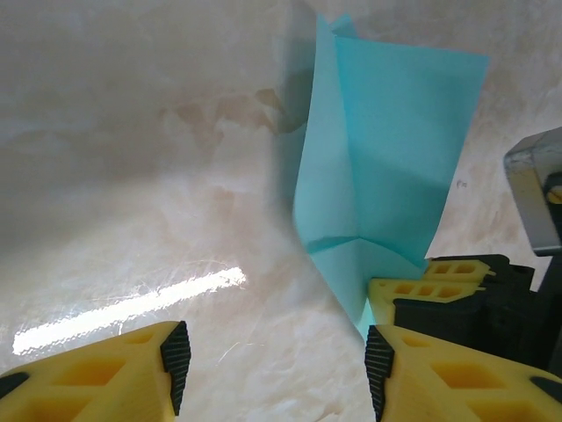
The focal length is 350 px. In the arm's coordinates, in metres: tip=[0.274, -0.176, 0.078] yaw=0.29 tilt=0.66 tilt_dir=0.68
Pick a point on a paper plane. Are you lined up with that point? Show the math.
Paper plane: pixel (386, 149)
Where the gripper would land if it went straight down: (186, 267)
Error right in the image ≈ 0.097 m
Error up in the image ≈ 0.047 m
Image right, in the arm's axes = (cos(yaw), sin(yaw)) = (cos(0.29), sin(0.29)) = (0.958, 0.286)
Image up, in the arm's axes = (-sin(yaw), cos(yaw)) = (-0.286, 0.958)
Move = error right × image right + error up × image up = 0.097 × (0.958, 0.286) + 0.047 × (-0.286, 0.958) = (0.079, 0.073) m
Target = tip + move = (0.274, -0.176) + (0.079, 0.073) = (0.353, -0.103) m
Distance to move = √(0.079² + 0.073²) = 0.108 m
Lined up (within 0.02 m)? 0.108 ≥ 0.02, so no
